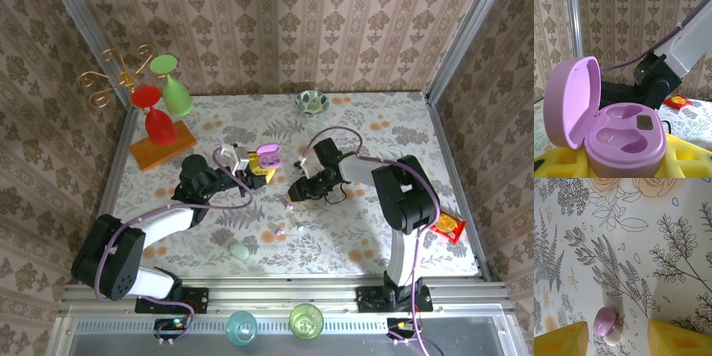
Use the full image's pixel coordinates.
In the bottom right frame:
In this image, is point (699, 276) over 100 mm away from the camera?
No

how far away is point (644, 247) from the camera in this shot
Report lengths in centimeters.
It's about 9.2 cm away.

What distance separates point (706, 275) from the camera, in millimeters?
Around 73 mm.

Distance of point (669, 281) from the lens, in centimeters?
8.5 cm from the camera.

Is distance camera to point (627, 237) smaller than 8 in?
Yes

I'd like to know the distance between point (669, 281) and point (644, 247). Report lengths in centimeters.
My estimate is 2.4 cm.

